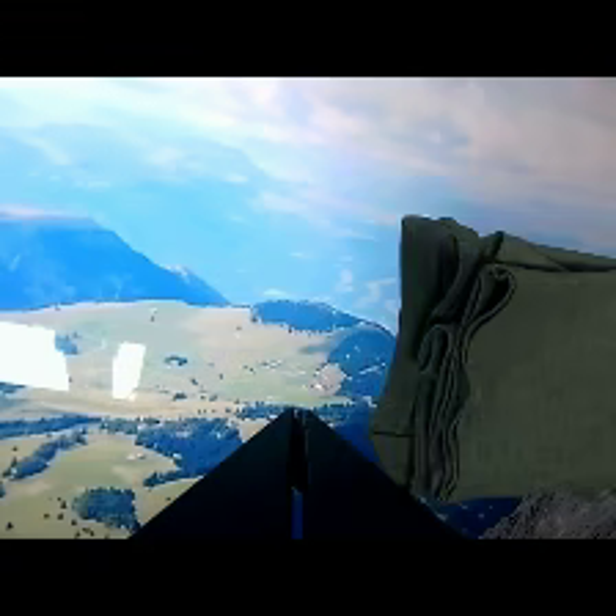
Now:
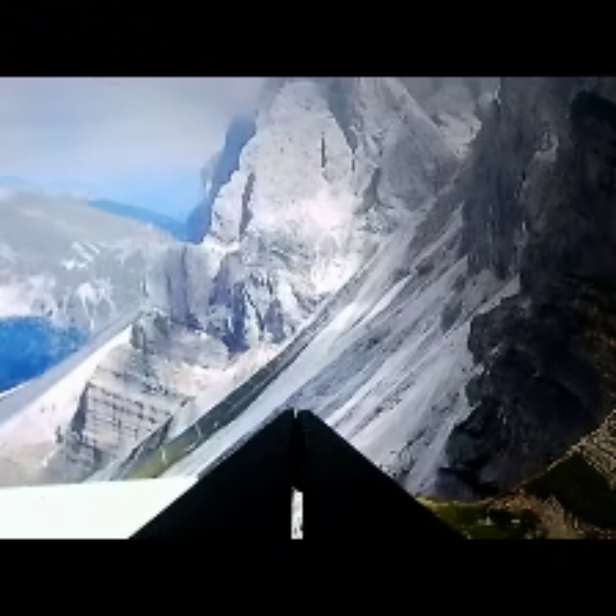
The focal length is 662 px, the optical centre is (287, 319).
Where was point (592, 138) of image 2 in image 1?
out of view
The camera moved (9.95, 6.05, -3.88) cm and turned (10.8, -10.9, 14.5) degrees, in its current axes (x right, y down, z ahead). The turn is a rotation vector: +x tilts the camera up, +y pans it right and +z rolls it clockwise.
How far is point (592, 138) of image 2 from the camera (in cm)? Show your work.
In image 1: out of view, so can't triangulate
Estimated depth ≈ 50.3 cm
